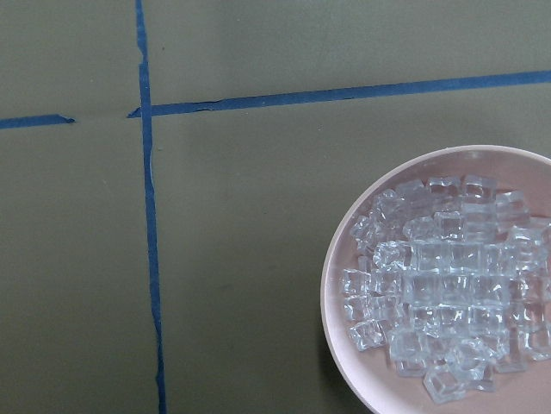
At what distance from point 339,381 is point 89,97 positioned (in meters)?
0.363

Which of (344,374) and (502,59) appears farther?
(502,59)

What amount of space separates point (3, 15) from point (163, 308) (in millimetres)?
338

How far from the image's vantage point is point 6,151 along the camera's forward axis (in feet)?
1.330

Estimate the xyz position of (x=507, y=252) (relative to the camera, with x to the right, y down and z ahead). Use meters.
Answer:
(0.175, 0.035, 0.302)

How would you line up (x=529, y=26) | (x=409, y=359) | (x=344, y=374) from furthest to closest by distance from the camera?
(x=529, y=26)
(x=409, y=359)
(x=344, y=374)

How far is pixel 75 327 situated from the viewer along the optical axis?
0.401 meters

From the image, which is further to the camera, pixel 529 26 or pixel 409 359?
pixel 529 26

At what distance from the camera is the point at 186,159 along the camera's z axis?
1.253 ft

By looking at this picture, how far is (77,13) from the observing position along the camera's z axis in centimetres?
39.2

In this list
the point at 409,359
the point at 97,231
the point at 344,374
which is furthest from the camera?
the point at 97,231

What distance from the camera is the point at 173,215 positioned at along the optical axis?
0.385 metres

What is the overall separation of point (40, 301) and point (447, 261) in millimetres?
390

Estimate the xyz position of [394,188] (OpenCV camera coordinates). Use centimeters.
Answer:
(9.1, -1.3, 30.7)

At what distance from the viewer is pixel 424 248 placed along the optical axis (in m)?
0.308

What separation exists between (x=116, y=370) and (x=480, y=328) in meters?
0.336

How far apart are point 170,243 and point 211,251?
0.042 meters

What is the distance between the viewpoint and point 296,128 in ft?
1.208

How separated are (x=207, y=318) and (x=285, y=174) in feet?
0.514

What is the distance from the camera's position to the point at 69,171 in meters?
0.397

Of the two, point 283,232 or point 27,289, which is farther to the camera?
point 27,289

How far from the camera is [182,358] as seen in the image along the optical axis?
1.271 feet

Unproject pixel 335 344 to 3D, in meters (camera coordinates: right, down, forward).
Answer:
(0.040, 0.096, 0.274)
